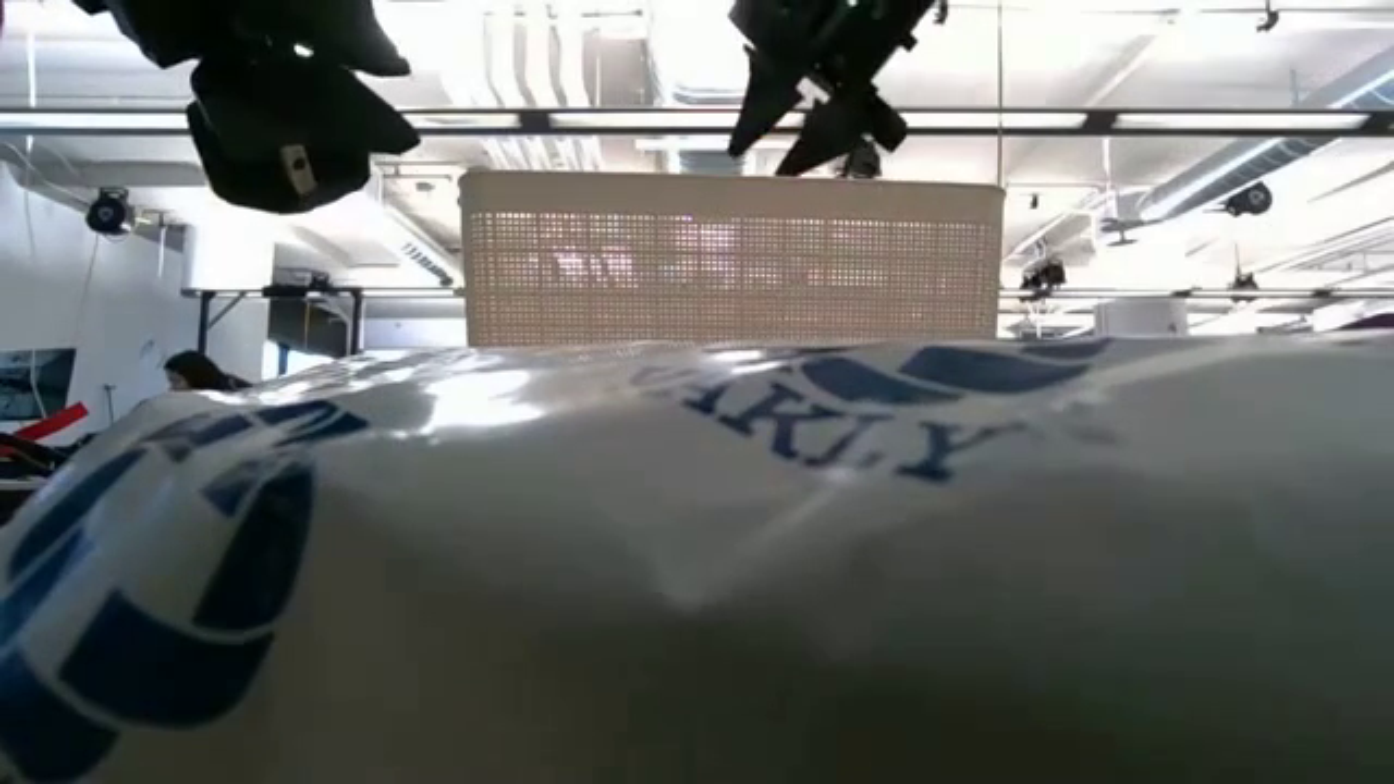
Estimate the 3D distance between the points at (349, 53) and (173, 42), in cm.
9.2
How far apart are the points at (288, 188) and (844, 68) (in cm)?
37.1
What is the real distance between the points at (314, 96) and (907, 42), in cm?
41.8
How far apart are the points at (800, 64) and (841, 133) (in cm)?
9.9
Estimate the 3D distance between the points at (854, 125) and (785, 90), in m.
0.100
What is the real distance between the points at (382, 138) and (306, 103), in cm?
3.4
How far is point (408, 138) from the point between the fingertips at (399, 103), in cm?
1.3
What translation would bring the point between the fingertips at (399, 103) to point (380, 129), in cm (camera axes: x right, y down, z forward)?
-1.0, 0.6, 0.8
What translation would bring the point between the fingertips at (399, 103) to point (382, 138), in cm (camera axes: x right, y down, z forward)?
-0.9, 0.9, 0.7
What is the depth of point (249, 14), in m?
0.217
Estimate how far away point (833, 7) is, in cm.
51.7
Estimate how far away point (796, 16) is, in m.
0.539
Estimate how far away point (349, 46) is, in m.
0.217
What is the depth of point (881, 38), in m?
0.503
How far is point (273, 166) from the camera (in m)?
0.312
